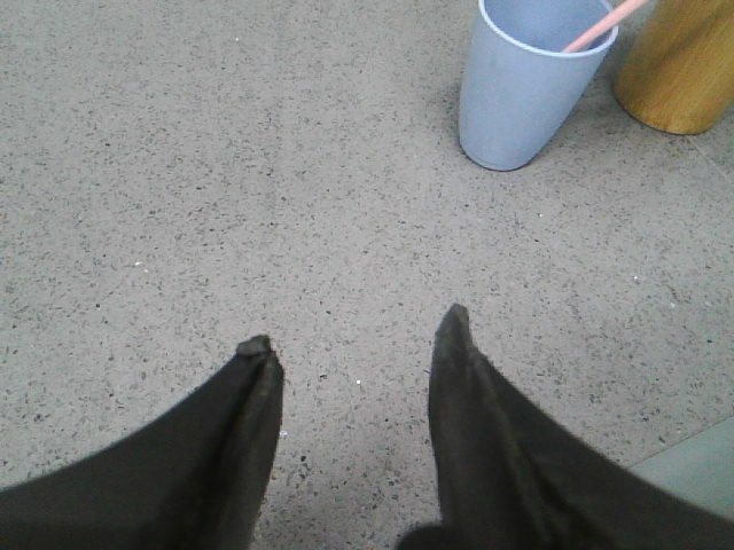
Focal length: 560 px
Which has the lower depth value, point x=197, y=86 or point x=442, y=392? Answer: Point x=442, y=392.
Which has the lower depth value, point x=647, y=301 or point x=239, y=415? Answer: Point x=239, y=415.
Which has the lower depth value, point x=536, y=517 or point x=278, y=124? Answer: Point x=536, y=517.
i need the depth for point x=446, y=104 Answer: 421 mm.
